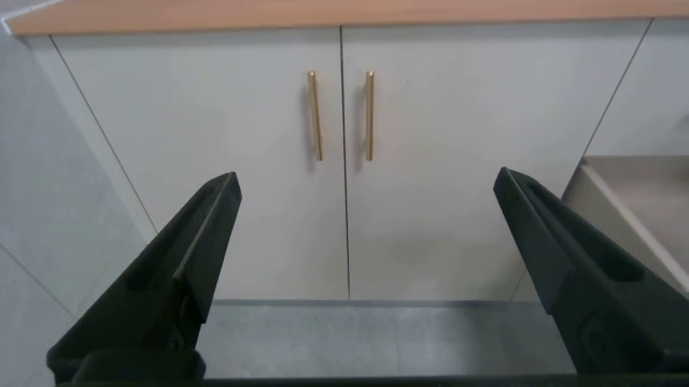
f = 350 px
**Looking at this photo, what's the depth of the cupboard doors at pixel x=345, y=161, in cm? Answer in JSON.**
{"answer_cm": 57.0}

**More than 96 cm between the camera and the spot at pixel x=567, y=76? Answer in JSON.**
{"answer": false}

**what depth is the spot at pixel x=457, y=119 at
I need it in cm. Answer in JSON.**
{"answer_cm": 51.1}

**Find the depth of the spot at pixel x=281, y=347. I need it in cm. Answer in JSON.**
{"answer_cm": 86.4}

